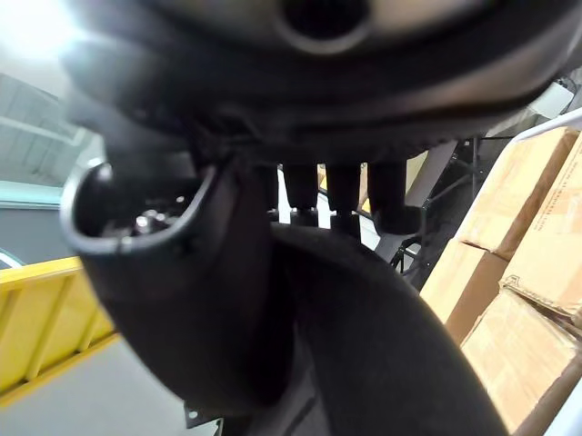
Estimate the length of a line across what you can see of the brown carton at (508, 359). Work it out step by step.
True size ≈ 13.1 cm
Endpoints: (472, 331), (564, 402)
Apparent size = sqrt((564 - 472)^2 + (402 - 331)^2) = 116 px
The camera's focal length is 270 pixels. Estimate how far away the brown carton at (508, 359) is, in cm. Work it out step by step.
Distance = focal length * true size / apparent size = 270 * 13.1 / 116 = 30.5 cm
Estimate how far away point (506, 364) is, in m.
0.32
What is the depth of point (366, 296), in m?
0.07
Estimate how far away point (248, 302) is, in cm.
6.5
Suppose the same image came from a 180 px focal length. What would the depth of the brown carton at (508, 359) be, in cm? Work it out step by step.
Distance = focal length * true size / apparent size = 180 * 13.1 / 116 = 20.3 cm
